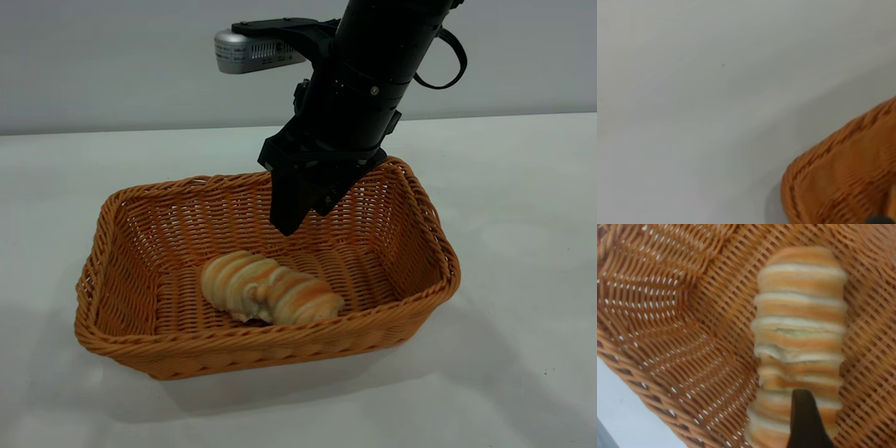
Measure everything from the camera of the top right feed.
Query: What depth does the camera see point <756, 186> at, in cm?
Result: Looks like 49.7 centimeters.
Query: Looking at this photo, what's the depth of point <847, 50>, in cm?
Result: It's about 56.3 centimeters away.
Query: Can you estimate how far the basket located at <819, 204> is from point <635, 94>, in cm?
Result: Around 21.5 centimeters, point to point.
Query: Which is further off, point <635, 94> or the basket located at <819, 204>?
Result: point <635, 94>
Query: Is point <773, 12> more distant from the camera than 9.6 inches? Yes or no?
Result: Yes
